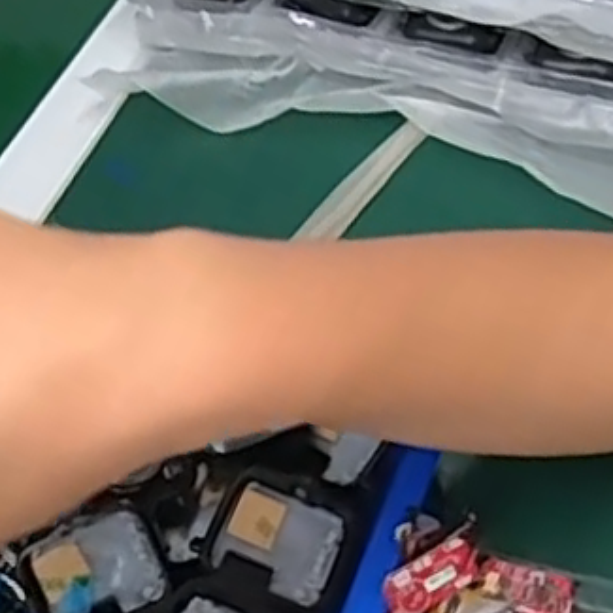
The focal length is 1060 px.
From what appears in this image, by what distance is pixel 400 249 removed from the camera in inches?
11.50

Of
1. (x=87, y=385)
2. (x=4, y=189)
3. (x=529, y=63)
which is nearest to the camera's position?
(x=87, y=385)

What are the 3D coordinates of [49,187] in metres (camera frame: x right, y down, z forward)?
(-0.118, -0.056, 0.506)

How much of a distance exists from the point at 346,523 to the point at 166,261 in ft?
0.414

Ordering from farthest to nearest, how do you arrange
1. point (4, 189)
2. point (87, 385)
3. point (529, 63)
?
point (4, 189) → point (529, 63) → point (87, 385)

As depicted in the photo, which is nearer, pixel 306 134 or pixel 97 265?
pixel 97 265

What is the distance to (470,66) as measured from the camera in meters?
0.470

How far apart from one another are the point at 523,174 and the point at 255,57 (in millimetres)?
151

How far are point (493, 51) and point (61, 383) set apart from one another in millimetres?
318

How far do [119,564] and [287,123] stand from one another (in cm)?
23.6

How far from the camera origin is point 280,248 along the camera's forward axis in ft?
0.883

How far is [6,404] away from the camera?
0.223 meters

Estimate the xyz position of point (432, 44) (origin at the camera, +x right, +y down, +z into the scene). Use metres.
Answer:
(0.058, -0.120, 0.479)

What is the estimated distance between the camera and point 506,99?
1.527 ft

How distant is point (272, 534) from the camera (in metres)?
0.339

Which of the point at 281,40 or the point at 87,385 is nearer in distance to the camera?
the point at 87,385

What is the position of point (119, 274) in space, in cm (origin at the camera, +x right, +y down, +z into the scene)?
(-4.1, -0.7, 24.0)

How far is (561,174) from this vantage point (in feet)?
1.490

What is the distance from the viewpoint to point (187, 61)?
53.1cm

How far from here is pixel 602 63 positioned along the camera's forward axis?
448 millimetres

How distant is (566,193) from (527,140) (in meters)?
0.038

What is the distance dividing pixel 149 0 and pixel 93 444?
356 millimetres

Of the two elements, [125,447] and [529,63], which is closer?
[125,447]
